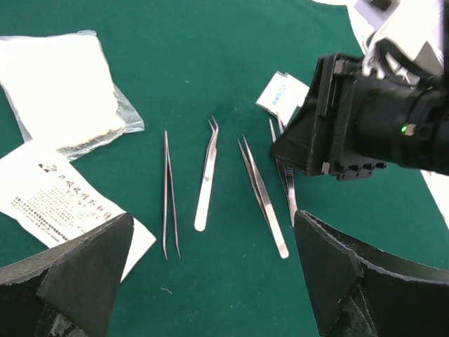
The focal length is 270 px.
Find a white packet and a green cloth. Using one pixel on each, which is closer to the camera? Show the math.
White packet: pixel (69, 107), depth ≈ 22.4 cm
Green cloth: pixel (189, 61), depth ≈ 32.2 cm
Depths: 22.4 < 32.2
Answer: white packet
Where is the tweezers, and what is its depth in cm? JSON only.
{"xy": [211, 154], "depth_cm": 28.0}
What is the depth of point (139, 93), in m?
0.278
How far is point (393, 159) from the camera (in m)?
0.198
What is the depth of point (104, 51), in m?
0.280
